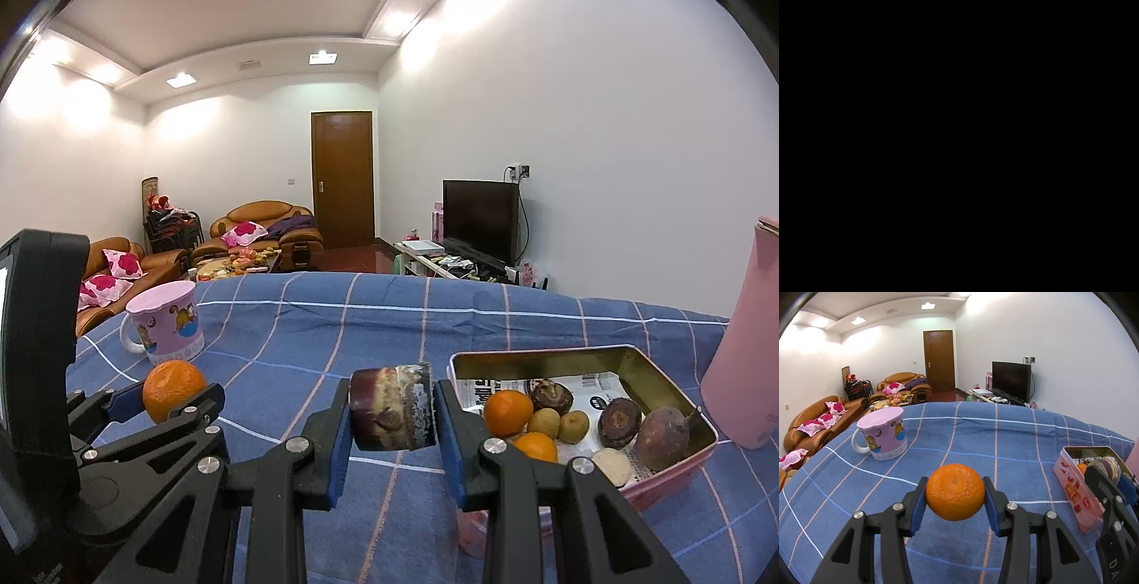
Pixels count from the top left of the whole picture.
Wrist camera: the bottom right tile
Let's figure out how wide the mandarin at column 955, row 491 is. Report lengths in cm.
4.3

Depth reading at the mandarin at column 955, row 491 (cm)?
8.9

